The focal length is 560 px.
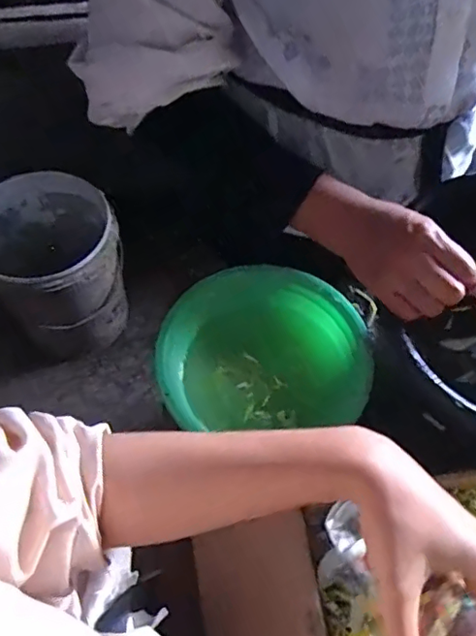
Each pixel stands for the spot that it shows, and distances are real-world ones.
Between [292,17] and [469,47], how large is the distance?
15.1cm

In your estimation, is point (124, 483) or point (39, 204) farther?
point (39, 204)

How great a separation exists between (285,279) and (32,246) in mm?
955

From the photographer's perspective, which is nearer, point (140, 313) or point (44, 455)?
point (44, 455)

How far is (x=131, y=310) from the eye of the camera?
139.5 centimetres

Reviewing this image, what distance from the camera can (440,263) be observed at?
1.439ft

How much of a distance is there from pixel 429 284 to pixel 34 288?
923 mm

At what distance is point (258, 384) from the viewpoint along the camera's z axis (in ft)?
2.175

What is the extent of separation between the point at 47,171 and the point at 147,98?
0.859 m

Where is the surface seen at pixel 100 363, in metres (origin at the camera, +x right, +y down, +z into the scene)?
(-0.355, 0.117, 1.461)

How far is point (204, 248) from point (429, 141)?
32.65 inches

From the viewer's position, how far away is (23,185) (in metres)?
1.283

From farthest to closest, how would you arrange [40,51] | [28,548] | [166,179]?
1. [166,179]
2. [40,51]
3. [28,548]

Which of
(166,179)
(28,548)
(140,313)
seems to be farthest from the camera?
(140,313)

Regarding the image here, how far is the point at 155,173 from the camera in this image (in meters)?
1.256

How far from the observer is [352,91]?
0.511m

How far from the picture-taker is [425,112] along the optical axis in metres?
0.510

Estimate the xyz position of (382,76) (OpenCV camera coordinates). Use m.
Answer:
(0.125, -0.209, 0.483)

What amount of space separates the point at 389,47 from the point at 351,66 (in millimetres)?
42

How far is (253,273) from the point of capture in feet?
2.146

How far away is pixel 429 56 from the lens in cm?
46.1

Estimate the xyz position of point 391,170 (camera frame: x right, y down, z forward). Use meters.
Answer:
(0.162, -0.156, 0.591)
